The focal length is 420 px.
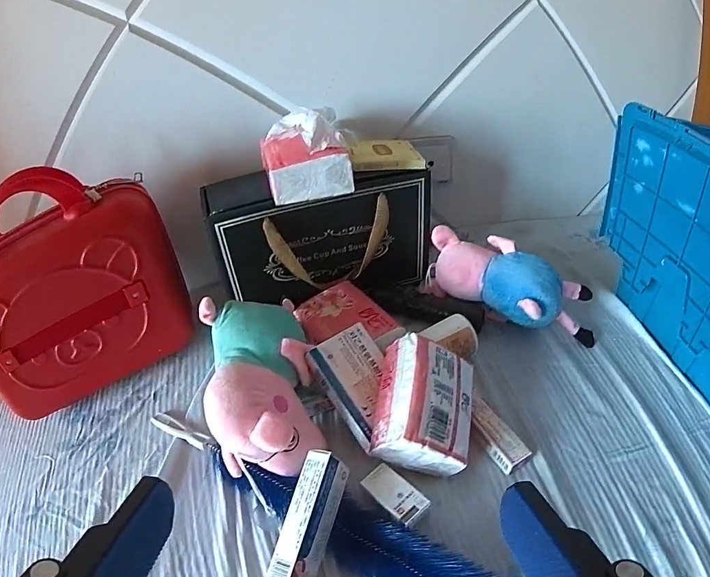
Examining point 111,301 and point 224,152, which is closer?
point 111,301

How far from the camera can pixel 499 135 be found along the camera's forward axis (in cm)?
66.3

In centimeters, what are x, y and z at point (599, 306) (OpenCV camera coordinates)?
(37.1, 1.3, 56.7)

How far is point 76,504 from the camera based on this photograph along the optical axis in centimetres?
35.4

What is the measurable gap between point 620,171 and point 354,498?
0.50 metres

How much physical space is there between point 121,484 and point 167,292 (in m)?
0.23

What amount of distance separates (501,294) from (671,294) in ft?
0.73

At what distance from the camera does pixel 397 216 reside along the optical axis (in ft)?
1.76

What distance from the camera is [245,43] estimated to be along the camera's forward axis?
483 millimetres

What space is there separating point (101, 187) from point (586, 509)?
0.63m

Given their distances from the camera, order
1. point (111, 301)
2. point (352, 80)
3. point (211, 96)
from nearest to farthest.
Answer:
point (111, 301) → point (211, 96) → point (352, 80)

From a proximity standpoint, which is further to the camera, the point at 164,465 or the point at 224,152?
the point at 224,152

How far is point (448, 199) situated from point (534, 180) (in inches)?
7.24

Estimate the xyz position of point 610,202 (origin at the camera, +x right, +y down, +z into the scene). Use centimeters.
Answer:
(34.3, -13.1, 49.2)

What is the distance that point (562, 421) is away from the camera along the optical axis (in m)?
0.42

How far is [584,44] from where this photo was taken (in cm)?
58.8

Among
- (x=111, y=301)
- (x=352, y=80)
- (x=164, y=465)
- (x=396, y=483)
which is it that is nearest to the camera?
(x=396, y=483)

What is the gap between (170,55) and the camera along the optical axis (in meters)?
0.46

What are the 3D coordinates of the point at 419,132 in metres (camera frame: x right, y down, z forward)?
(0.101, -0.247, 0.628)

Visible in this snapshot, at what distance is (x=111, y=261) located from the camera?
411 mm

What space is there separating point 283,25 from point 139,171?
0.924 ft

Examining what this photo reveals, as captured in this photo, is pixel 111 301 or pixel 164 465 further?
pixel 111 301

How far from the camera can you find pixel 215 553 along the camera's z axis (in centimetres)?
32.0
